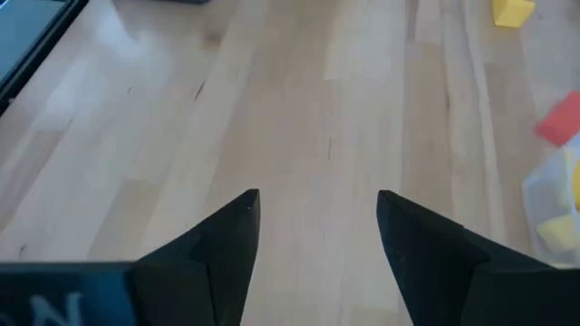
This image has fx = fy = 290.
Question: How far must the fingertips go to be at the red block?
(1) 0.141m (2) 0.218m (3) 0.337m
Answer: (3)

